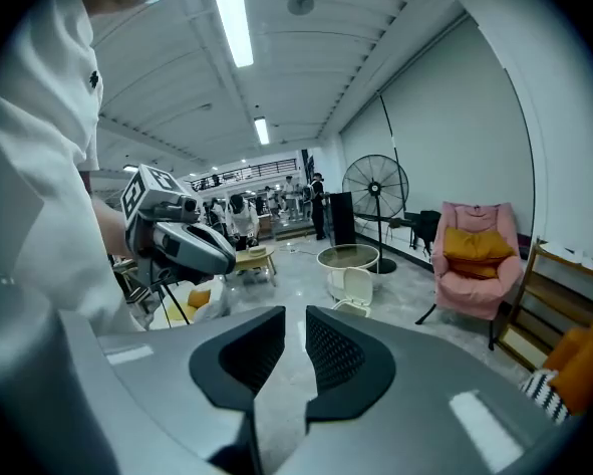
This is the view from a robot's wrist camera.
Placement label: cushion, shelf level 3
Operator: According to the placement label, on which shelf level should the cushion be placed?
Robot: The cushion should be placed on shelf level 3.
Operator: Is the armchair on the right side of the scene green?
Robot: No, it is pink.
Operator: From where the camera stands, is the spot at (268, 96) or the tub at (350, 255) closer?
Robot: the tub at (350, 255)
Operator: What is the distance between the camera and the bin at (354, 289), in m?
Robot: 0.86 m
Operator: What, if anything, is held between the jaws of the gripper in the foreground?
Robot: Nothing; the jaws are empty.
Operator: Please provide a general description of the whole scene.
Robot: The photo shows a large indoor space with a pale ceiling, bright strip lights and a shiny floor, seen from behind a gripper with dark jaws. A pink armchair with a mustard-coloured cushion stands on the right near a wooden shelf, and a large black fan stands by the wall. A person in a white top is close by on the left with another gripper-like device, and more people are visible in the background.
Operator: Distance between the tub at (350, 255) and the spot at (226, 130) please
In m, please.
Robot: 3.61 m
